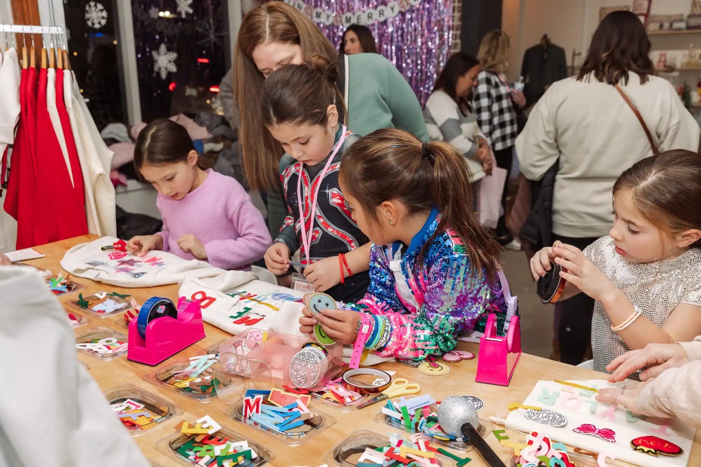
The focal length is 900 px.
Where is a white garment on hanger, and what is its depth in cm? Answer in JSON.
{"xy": [91, 162], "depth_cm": 275.1}
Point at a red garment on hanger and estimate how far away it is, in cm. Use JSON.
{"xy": [29, 179], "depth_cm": 271.5}
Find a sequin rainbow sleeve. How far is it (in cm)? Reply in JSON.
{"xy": [434, 311], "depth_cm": 167.7}
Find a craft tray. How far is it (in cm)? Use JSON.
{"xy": [360, 446], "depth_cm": 143.0}
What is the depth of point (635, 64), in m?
2.439
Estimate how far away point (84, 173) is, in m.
2.732
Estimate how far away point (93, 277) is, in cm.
210.2
